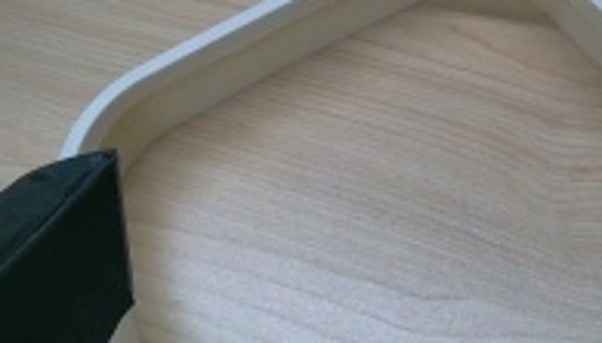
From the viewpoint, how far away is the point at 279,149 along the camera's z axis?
231mm

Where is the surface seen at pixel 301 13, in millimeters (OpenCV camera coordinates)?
(0, -53, 225)

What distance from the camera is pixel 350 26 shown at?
24.2 centimetres

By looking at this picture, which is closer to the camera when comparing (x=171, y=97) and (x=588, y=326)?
(x=588, y=326)

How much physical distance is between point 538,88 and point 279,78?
92 mm

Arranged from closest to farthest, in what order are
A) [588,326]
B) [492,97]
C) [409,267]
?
1. [588,326]
2. [409,267]
3. [492,97]

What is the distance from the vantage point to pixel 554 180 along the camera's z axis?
196 mm

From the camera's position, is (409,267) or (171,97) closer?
(409,267)

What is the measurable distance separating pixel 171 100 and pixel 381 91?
0.236ft

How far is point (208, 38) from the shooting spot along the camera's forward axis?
0.721 ft

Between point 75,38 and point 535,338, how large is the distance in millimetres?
219

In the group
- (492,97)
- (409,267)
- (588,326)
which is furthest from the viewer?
(492,97)

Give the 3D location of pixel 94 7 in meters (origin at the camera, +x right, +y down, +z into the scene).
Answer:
(-0.089, -0.071, 0.298)

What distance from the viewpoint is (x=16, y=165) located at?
26.2 cm

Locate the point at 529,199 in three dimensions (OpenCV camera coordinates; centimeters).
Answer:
(6.8, 0.8, 19.5)

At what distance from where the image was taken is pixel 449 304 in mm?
187

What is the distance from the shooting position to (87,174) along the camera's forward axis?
3.40 inches

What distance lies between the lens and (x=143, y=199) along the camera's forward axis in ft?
0.777

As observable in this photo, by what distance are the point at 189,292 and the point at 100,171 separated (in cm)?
13.1

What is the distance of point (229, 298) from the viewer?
208 millimetres

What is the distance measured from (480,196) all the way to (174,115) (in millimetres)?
111

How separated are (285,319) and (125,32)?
0.148m
